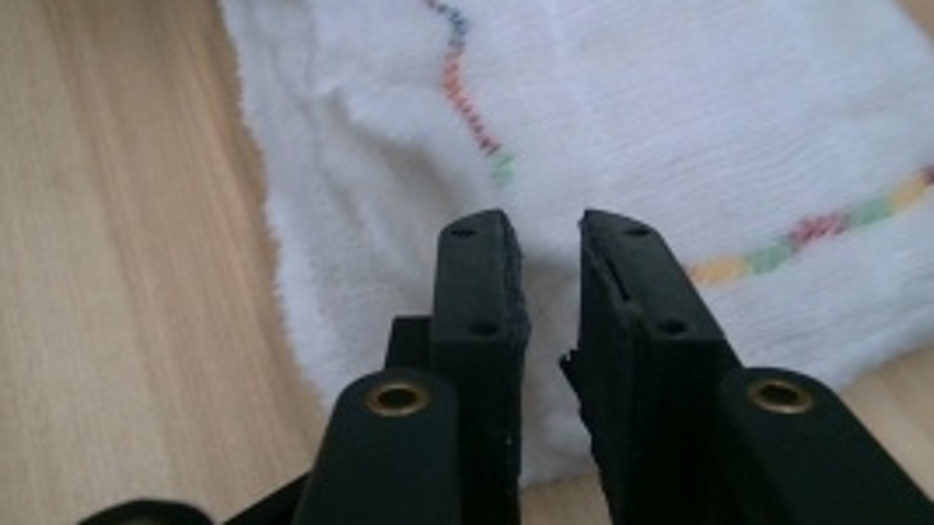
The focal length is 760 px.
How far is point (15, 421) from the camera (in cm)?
13.2
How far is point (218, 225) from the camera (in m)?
0.15
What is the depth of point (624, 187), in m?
0.14
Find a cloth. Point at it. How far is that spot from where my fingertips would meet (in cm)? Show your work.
Where the fingertips would meet: at (541, 264), depth: about 11.2 cm
Cloth: at (599, 33), depth: about 15.4 cm
Forward = object depth - fingertip depth = 15.4 - 11.2 = 4.2 cm
Right of the fingertips: about 1.5 cm
Down from the fingertips: about -4.4 cm
Total distance = sqrt(forward^2 + right^2 + down^2) = sqrt(4.2^2 + 1.5^2 + (-4.4)^2) = 6.3 cm
